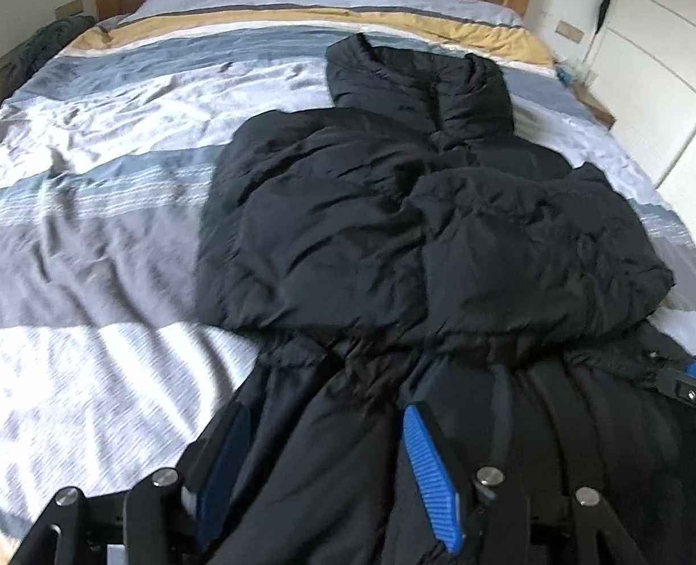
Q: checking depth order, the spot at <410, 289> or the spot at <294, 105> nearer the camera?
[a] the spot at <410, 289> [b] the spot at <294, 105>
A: a
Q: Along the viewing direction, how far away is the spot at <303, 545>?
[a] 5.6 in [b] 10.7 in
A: a
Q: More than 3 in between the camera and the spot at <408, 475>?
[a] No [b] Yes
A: b
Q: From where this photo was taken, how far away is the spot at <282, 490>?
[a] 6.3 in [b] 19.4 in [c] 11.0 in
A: a
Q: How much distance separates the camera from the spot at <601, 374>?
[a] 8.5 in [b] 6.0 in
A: a
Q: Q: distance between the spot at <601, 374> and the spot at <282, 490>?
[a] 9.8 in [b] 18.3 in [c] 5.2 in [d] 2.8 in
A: a
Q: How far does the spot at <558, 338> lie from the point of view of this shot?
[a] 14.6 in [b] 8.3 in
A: b
